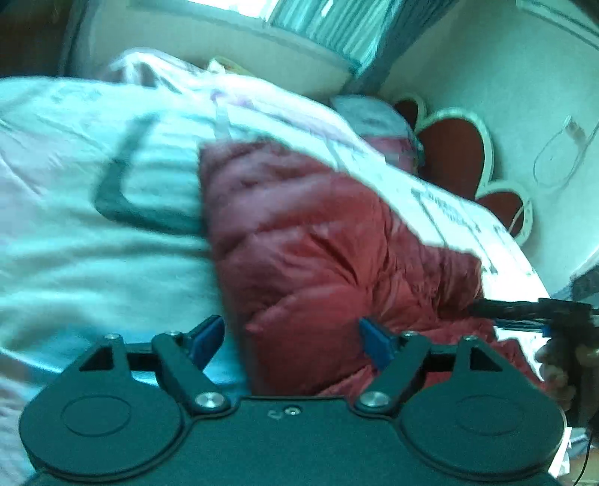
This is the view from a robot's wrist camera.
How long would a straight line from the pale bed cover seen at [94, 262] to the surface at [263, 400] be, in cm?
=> approx. 16.4 cm
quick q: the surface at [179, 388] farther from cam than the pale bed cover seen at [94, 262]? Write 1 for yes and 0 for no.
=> 0
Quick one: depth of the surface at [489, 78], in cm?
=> approx. 113.4 cm
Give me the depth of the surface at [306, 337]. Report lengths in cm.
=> approx. 13.0 cm
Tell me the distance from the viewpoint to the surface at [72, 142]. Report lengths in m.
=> approx. 0.204 m
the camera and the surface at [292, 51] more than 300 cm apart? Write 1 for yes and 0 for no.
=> 0
